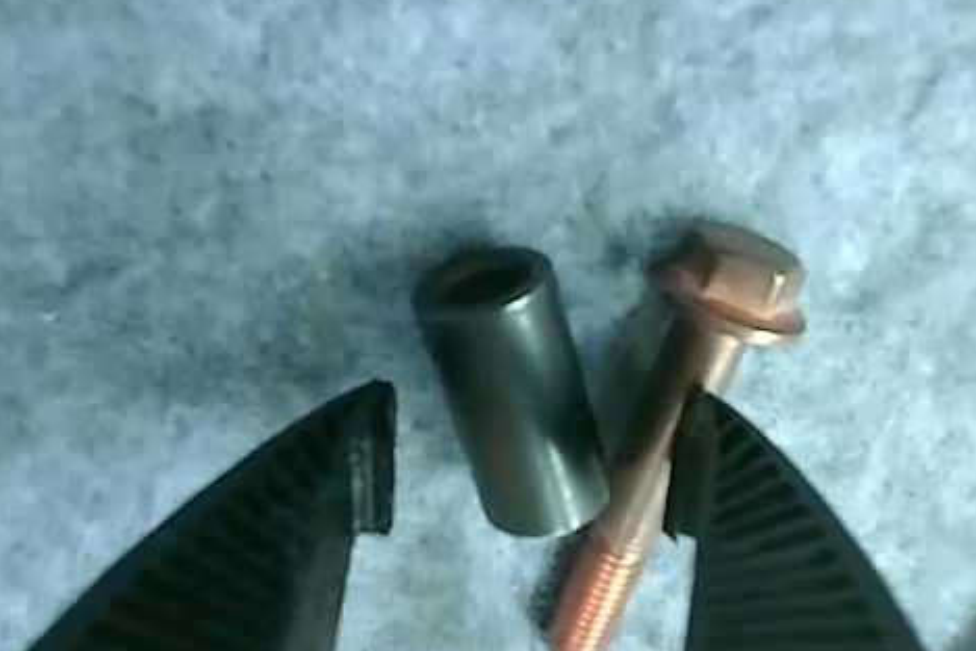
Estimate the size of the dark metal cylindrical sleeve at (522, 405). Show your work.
True size: about 3.8 cm
Edges: (471, 252), (564, 530)
Size in pixels = sqrt((564 - 471)^2 + (530 - 252)^2) = 293 px
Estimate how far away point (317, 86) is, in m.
0.112
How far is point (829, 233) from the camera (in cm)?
13.1
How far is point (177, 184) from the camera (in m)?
0.113
